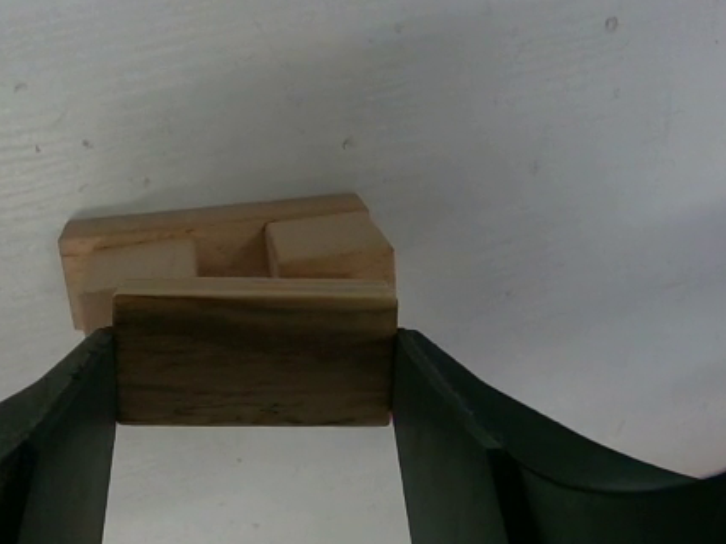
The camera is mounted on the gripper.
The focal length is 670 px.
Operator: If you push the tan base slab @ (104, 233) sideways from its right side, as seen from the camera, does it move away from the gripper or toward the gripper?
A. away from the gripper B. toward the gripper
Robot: A. away from the gripper
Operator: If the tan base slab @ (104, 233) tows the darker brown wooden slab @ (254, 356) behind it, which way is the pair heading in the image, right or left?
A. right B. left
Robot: B. left
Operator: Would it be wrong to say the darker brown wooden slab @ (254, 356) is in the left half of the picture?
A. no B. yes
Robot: A. no
